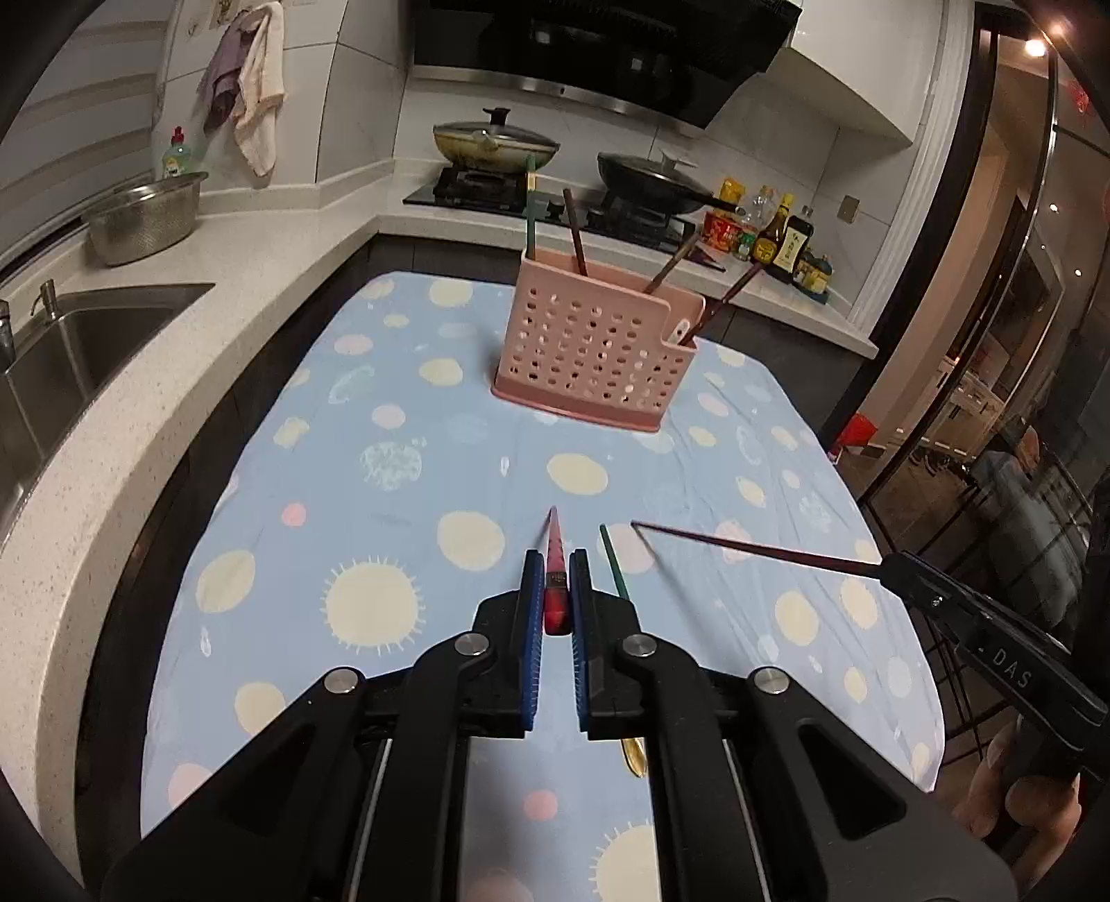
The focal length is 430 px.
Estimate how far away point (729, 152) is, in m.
1.088
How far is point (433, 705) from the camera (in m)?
0.061
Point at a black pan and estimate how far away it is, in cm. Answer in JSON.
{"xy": [657, 186], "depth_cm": 86.0}
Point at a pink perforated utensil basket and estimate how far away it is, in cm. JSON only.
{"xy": [587, 349], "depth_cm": 38.7}
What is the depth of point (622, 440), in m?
0.426
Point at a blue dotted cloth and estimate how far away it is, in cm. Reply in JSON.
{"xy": [390, 496], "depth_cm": 30.2}
